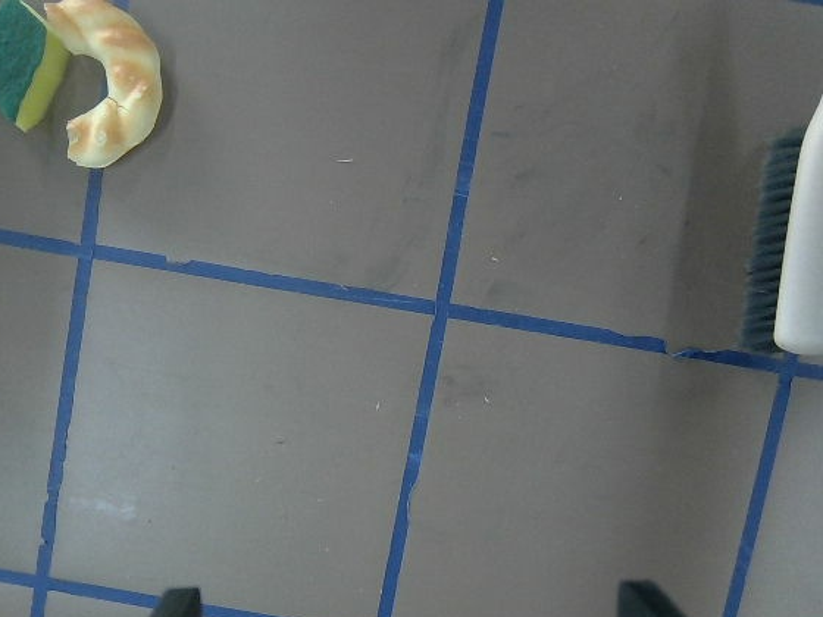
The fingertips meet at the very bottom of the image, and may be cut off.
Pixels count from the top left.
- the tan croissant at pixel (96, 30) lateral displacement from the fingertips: 178 millimetres to the left.
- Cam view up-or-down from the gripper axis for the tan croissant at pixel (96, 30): Up.
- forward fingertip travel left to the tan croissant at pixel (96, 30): 292 millimetres.
